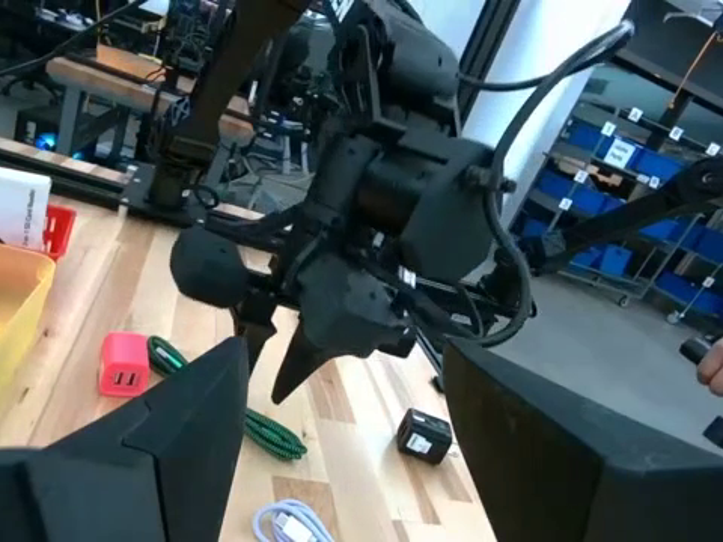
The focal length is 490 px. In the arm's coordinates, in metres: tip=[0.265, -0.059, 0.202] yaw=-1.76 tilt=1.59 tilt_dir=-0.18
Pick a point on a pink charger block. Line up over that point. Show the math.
Pink charger block: pixel (125, 368)
Going straight down, the gripper lands: below the picture
Error right in the picture ≈ -0.093 m
Error up in the picture ≈ 0.226 m
Picture right, in the arm's axes = (cos(yaw), sin(yaw)) = (cos(-1.76), sin(-1.76)) = (-0.188, -0.982)
Picture up, in the arm's axes = (-sin(yaw), cos(yaw)) = (0.982, -0.188)
Move = error right × picture right + error up × picture up = -0.093 × (-0.188, -0.982) + 0.226 × (0.982, -0.188) = (0.239, 0.049) m
Target = tip + move = (0.265, -0.059) + (0.239, 0.049) = (0.504, -0.010) m
Length of the move = √(0.239² + 0.049²) = 0.244 m
Lined up already (within 0.02 m)? 0.244 ≥ 0.02, so no
